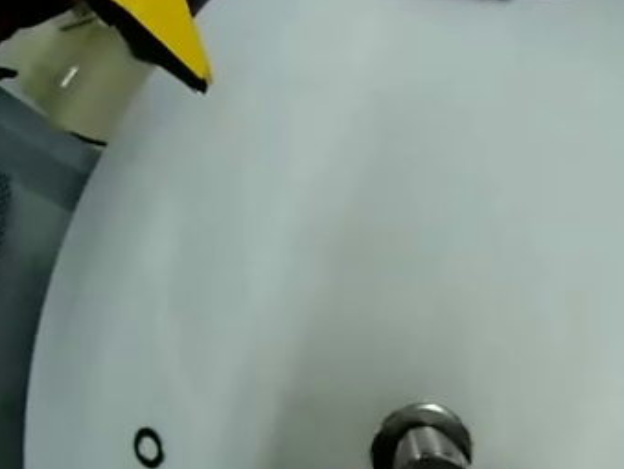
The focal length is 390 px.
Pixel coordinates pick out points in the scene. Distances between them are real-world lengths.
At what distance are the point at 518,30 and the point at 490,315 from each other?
18.2 cm

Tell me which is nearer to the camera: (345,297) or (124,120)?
(345,297)

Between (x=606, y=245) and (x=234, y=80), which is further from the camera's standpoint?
(x=234, y=80)

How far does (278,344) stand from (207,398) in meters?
0.040

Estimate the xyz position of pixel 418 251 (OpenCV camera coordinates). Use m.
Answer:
(0.043, 0.006, 0.156)

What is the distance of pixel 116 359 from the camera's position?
6.73 inches

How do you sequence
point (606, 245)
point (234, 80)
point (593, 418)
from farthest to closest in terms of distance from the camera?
point (234, 80) → point (606, 245) → point (593, 418)

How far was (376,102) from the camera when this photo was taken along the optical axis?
190 millimetres

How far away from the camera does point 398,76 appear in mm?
195

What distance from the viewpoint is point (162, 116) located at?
0.733ft

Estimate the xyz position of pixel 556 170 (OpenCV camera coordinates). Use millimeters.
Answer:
(111, -35, 157)

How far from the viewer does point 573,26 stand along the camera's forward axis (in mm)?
194

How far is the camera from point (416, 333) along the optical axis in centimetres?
14.3

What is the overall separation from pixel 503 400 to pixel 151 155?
218mm

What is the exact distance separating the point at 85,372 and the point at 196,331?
0.076 m

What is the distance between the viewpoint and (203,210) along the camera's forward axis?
0.188 m

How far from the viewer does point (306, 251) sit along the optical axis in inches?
6.56

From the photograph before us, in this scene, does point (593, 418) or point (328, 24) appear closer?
point (593, 418)

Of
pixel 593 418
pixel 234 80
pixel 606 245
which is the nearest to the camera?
pixel 593 418

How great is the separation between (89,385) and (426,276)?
0.176m

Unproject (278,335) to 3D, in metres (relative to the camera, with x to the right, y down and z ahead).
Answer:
(-0.014, 0.040, 0.156)

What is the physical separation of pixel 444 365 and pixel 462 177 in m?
0.083

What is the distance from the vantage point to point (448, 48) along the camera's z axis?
0.649 ft
